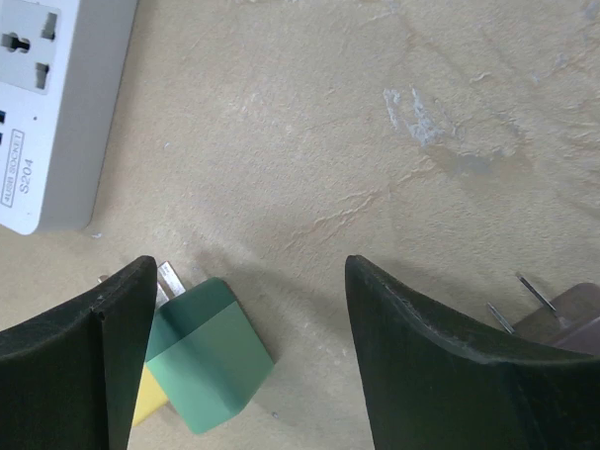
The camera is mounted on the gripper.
Query: What lateral direction should the gripper take to retreat from the loose green plug at (212,365)?
Result: Right.
Query: If you had to move the brown plug at (588,317) by hand to line it up with the gripper, which sideways direction in the image would you move it?
Result: Left.
